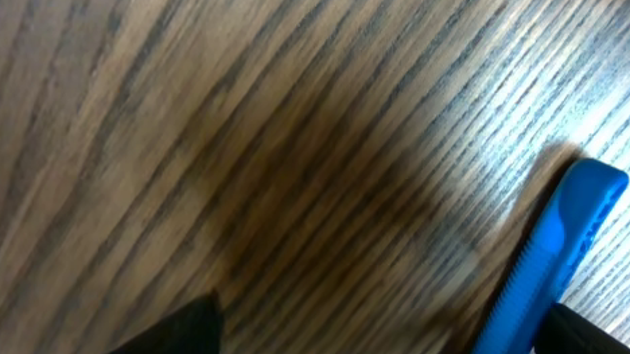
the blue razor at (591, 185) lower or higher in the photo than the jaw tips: Higher.
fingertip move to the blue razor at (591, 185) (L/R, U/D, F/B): 4.3 cm to the right, 3.0 cm up, 0.5 cm forward.
